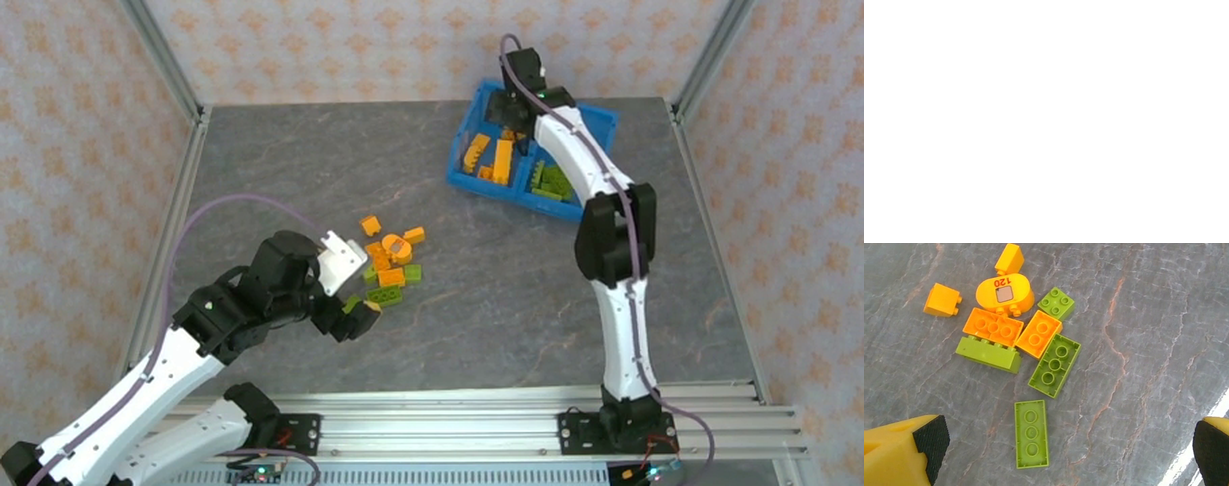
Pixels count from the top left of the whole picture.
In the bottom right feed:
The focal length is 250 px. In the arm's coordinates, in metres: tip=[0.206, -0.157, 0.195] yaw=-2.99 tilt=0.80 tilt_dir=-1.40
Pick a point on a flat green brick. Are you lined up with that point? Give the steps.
Flat green brick: pixel (1031, 433)
Spot straight below the gripper: (1077, 426)
Gap right in the picture ≈ -0.048 m
Gap up in the picture ≈ -0.007 m
Picture right, in the arm's axes = (cos(yaw), sin(yaw)) = (cos(-2.99), sin(-2.99)) = (-0.989, -0.151)
Picture up, in the arm's axes = (-sin(yaw), cos(yaw)) = (0.151, -0.989)
Move = gap right × picture right + gap up × picture up = -0.048 × (-0.989, -0.151) + (-0.007) × (0.151, -0.989) = (0.046, 0.014) m
New position = tip + move = (0.206, -0.157) + (0.046, 0.014) = (0.252, -0.143) m
Length of the move = √(0.046² + 0.014²) = 0.048 m
Lined up (within 0.02 m)? 0.048 ≥ 0.02, so no
